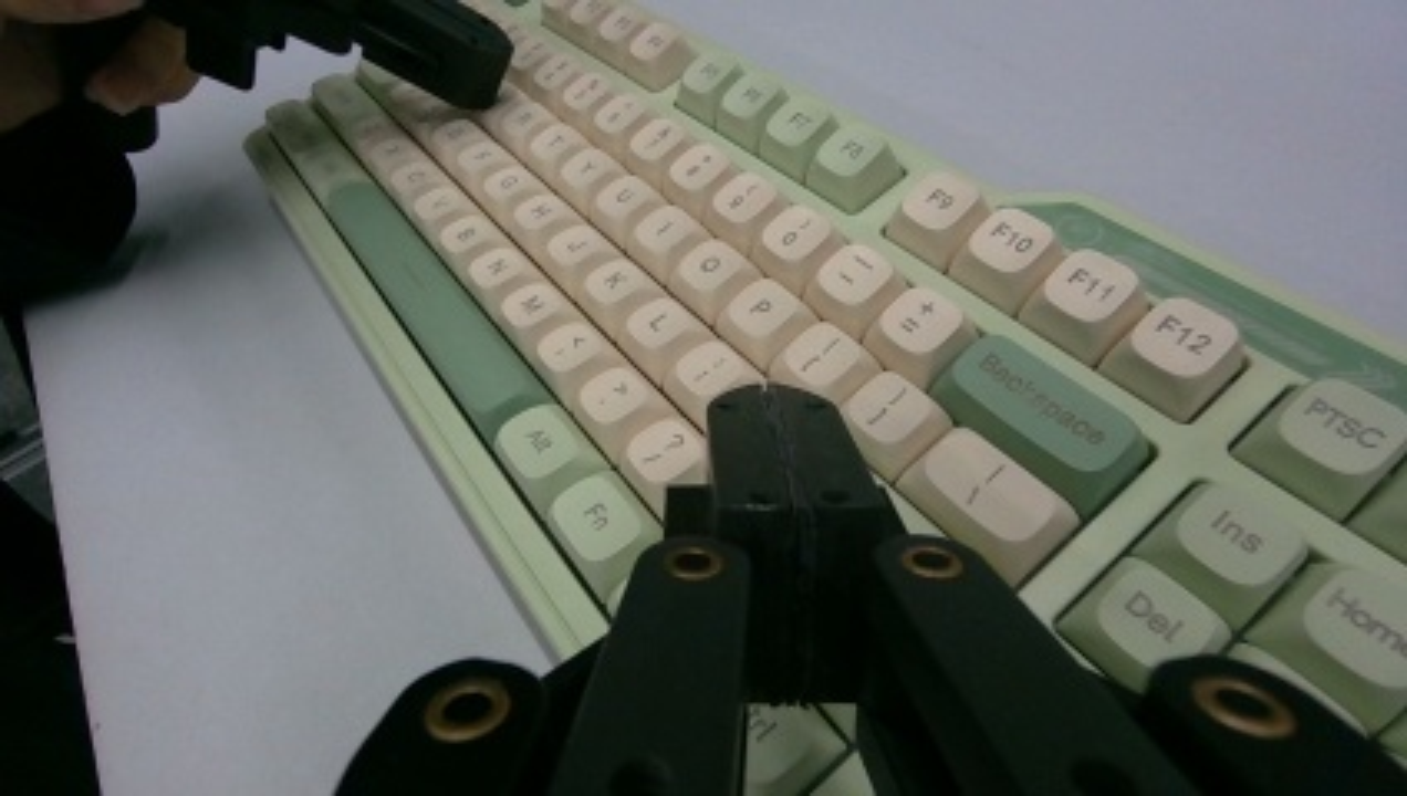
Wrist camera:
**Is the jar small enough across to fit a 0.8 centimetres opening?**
I can't tell, because I don't see any jar.

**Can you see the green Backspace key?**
yes

